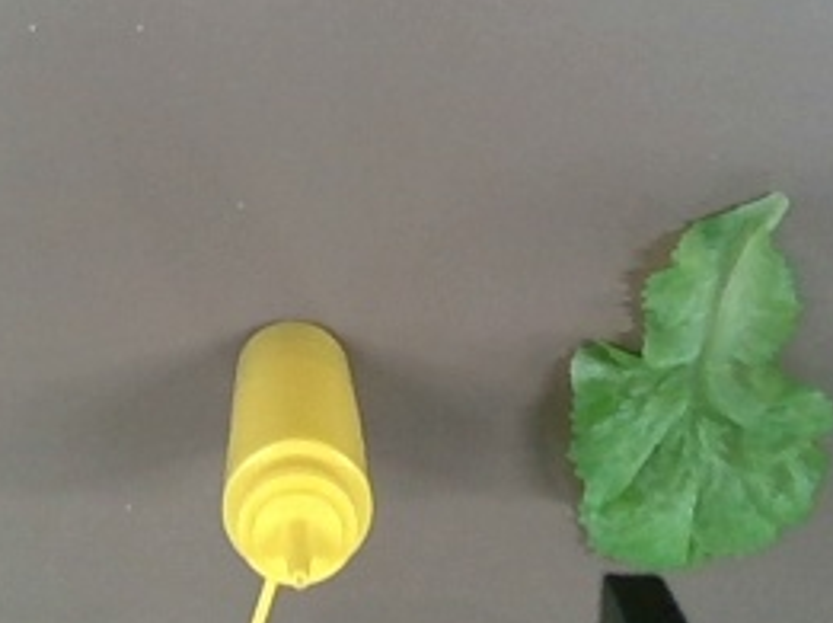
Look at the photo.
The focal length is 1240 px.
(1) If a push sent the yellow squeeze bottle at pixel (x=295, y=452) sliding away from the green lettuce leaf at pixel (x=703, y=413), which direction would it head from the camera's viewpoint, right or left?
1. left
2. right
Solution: 1. left
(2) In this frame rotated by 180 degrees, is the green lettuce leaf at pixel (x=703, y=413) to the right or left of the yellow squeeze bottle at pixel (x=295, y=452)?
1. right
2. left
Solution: 2. left
